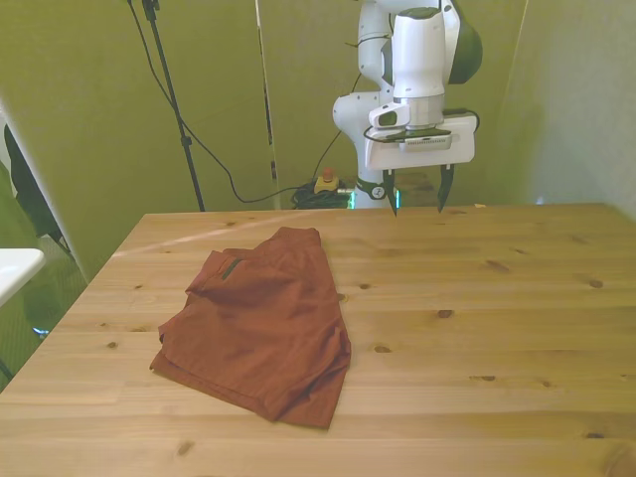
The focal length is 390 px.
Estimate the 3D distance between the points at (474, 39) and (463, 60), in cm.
3.8
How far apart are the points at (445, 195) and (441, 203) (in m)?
0.017
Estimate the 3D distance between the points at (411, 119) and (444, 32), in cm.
13.7
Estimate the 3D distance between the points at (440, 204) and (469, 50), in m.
0.273
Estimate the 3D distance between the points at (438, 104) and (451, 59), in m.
0.107
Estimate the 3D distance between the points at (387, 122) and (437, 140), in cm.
10.2
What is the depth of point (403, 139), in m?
0.694
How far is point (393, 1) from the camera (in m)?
0.800
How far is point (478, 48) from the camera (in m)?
0.684
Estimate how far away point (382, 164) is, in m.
0.712
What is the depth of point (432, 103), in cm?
64.0
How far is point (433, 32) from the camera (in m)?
0.597
